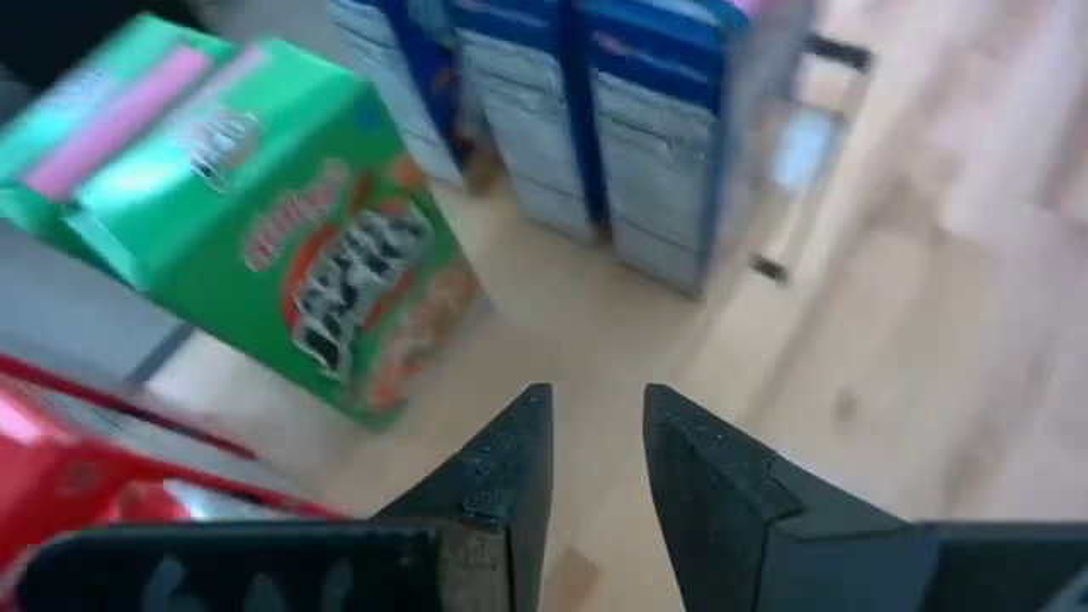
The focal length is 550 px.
1. I'm curious how wide the green cereal box at (262, 218) is. Measure in cm. Tell me briefly.
Something like 7.3 centimetres.
2. Depth of the green cereal box at (262, 218) from the viewer? Measure in cm. Tell me briefly.
Close to 13.3 centimetres.
3. What's the overall length of the green cereal box at (262, 218)? Measure in cm. Tell me briefly.
I'd guess 11.5 centimetres.
